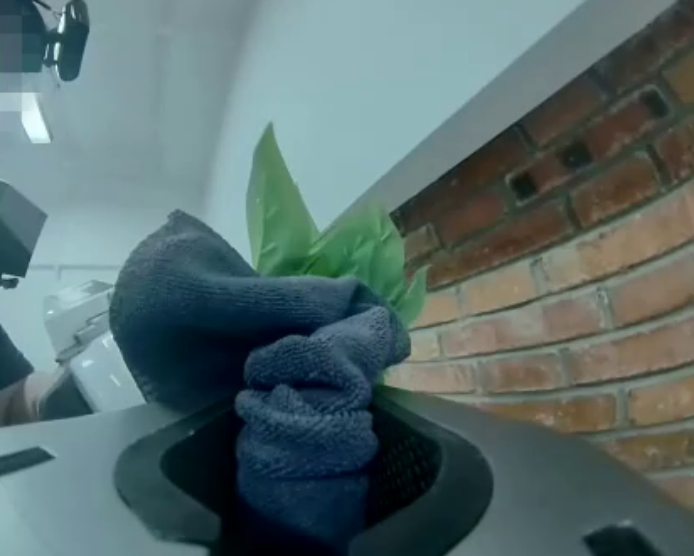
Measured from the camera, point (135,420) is 56 mm away.
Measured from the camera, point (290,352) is 77 mm away.
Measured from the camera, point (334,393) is 78 mm away.
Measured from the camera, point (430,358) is 442 mm away.
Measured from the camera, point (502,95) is 215 mm away.
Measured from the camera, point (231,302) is 81 mm away.
